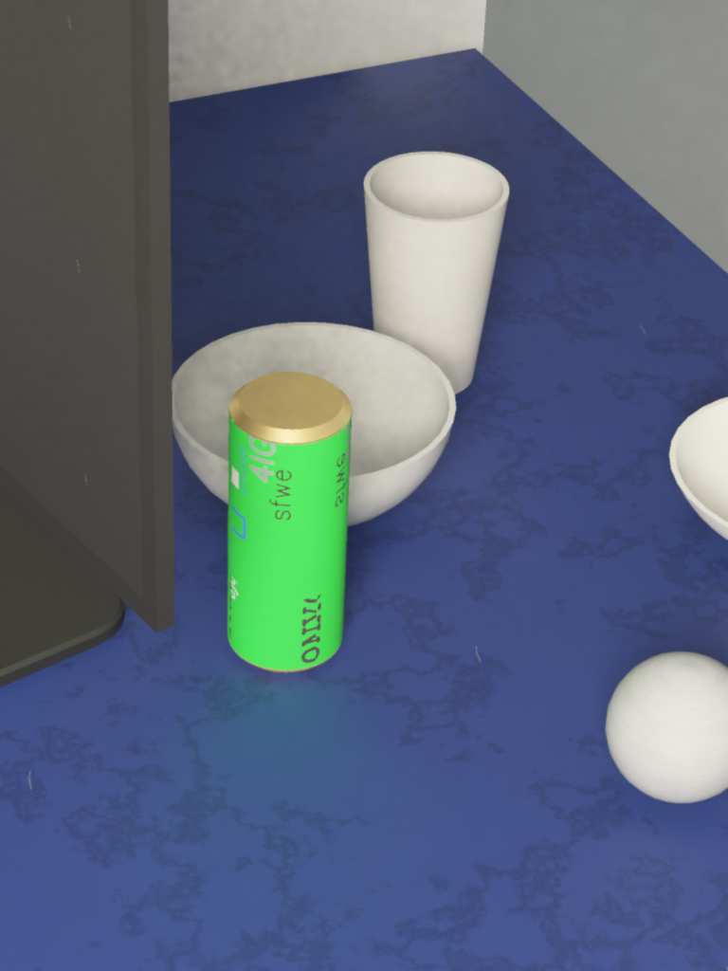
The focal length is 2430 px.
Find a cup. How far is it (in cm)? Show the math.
Location: (434, 255)
Opposite edges: (406, 343), (443, 153)
Size in the image = sqrt((443 - 406)^2 + (343 - 153)^2) = 194 px
Physical size: about 10.3 cm
Distance from the camera = focal length * physical size / size in the image = 2430 * 10.3 / 194 = 129.0 cm
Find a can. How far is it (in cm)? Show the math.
Location: (287, 520)
Opposite edges: (288, 671), (290, 372)
Size in the image = sqrt((290 - 288)^2 + (671 - 372)^2) = 299 px
Physical size: about 13.9 cm
Distance from the camera = focal length * physical size / size in the image = 2430 * 13.9 / 299 = 113.0 cm
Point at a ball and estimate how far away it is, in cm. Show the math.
Location: (672, 726)
Opposite edges: (666, 653), (666, 800)
Size in the image = 800 - 653 = 147 px
Physical size: about 6.2 cm
Distance from the camera = focal length * physical size / size in the image = 2430 * 6.2 / 147 = 102.5 cm
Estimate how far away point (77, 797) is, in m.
1.034
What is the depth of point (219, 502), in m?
1.211
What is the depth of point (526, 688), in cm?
110.3
